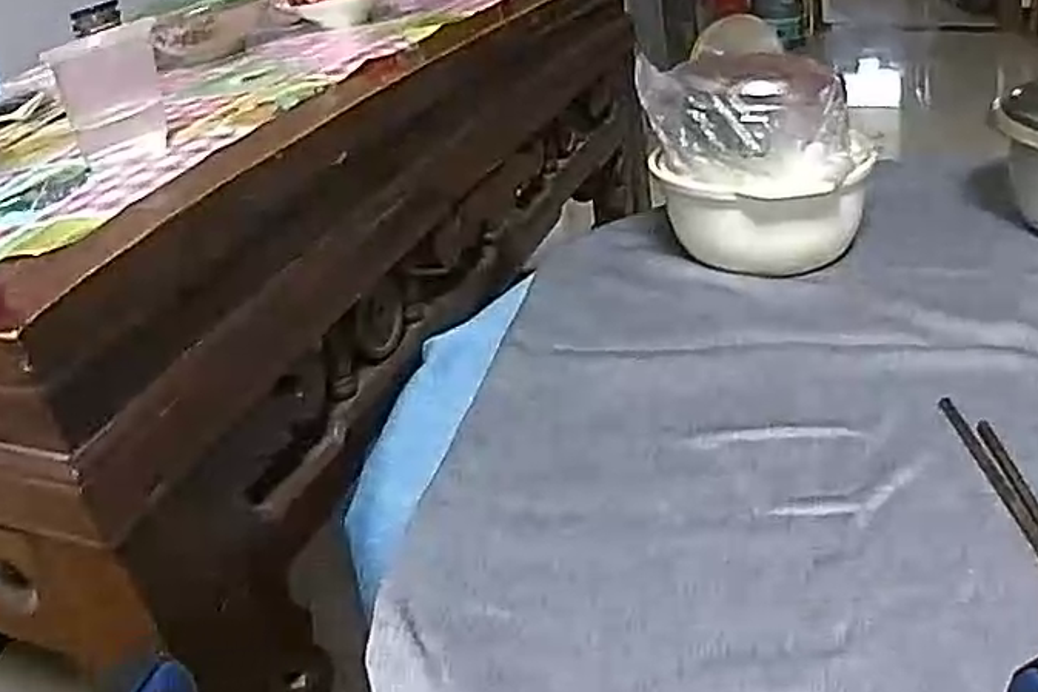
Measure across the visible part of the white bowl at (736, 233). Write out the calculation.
Real size ~ 15.1 cm
Opposite edges: (667, 216), (862, 214)
Size in pixels = sqrt((862 - 667)**2 + (216 - 214)**2) = 195 px
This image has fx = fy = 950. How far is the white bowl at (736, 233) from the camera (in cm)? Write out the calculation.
Depth = focal length * real size / size in pixels = 950 * 15.1 / 195 = 73.6 cm
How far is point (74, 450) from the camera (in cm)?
35.7
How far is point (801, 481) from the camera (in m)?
0.50
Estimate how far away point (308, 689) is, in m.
0.53
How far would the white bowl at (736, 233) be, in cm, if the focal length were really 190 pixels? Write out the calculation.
Depth = focal length * real size / size in pixels = 190 * 15.1 / 195 = 14.7 cm
